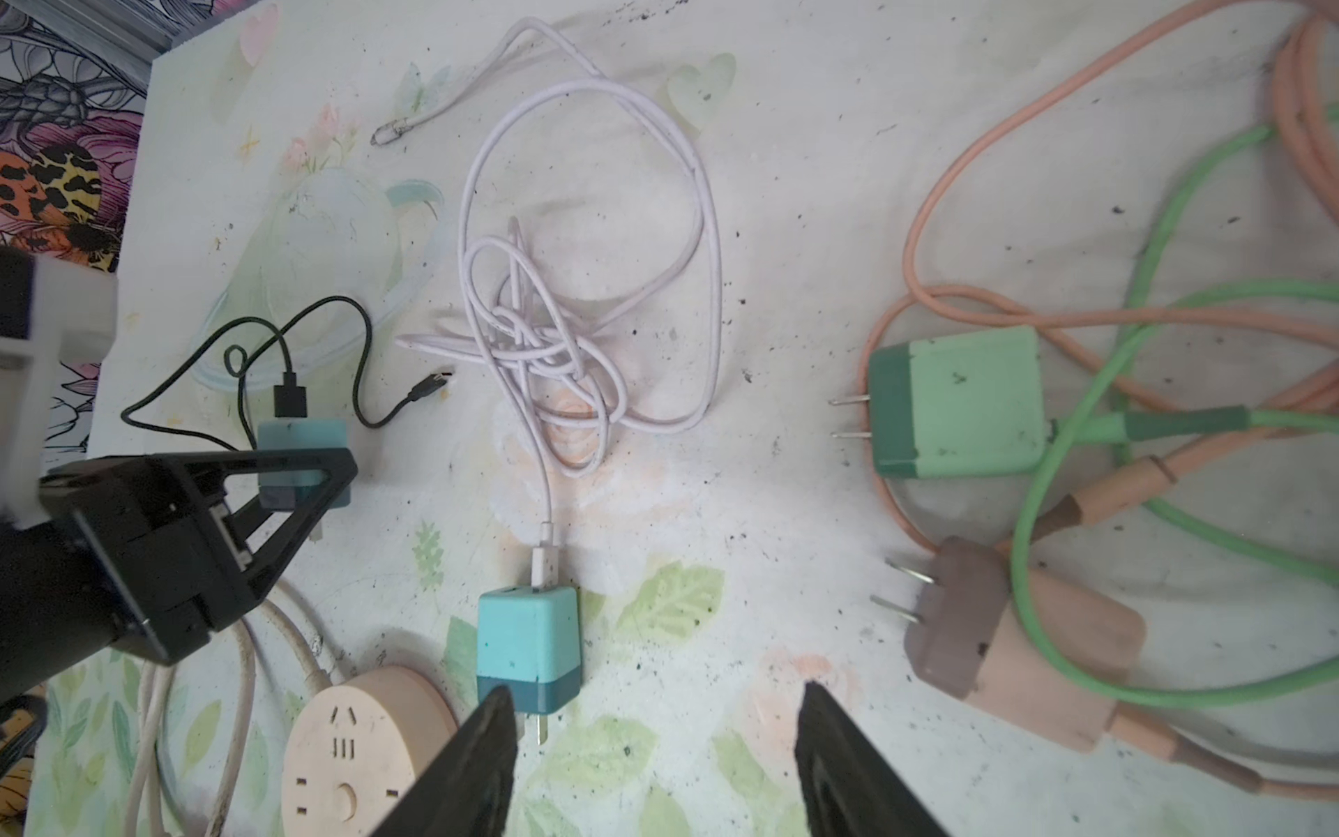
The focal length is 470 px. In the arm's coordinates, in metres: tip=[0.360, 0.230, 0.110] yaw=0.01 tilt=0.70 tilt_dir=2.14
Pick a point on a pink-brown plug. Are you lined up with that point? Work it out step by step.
Pink-brown plug: at (1015, 645)
Where the gripper would land if lowered vertically: (762, 603)
Error right in the image ≈ 0.076 m
Error up in the image ≈ 0.002 m
Image right, in the arm's axes = (cos(yaw), sin(yaw)) = (cos(0.01), sin(0.01)) = (1.000, 0.010)
Image up, in the arm's axes = (-sin(yaw), cos(yaw)) = (-0.010, 1.000)
Move = error right × image right + error up × image up = 0.076 × (1.000, 0.010) + 0.002 × (-0.010, 1.000) = (0.076, 0.003) m
Target = tip + move = (0.360, 0.230) + (0.076, 0.003) = (0.436, 0.233) m
Distance to move = √(0.076² + 0.003²) = 0.076 m
Lined up (within 0.02 m)? 0.076 ≥ 0.02, so no
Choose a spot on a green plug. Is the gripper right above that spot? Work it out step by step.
Green plug: at (957, 402)
Where the gripper would land if lowered vertically: (762, 603)
Error right in the image ≈ 0.065 m
Error up in the image ≈ 0.066 m
Image right, in the arm's axes = (cos(yaw), sin(yaw)) = (cos(0.01), sin(0.01)) = (1.000, 0.010)
Image up, in the arm's axes = (-sin(yaw), cos(yaw)) = (-0.010, 1.000)
Move = error right × image right + error up × image up = 0.065 × (1.000, 0.010) + 0.066 × (-0.010, 1.000) = (0.064, 0.067) m
Target = tip + move = (0.360, 0.230) + (0.064, 0.067) = (0.424, 0.297) m
Distance to move = √(0.064² + 0.067²) = 0.093 m
Lined up (within 0.02 m)? 0.093 ≥ 0.02, so no
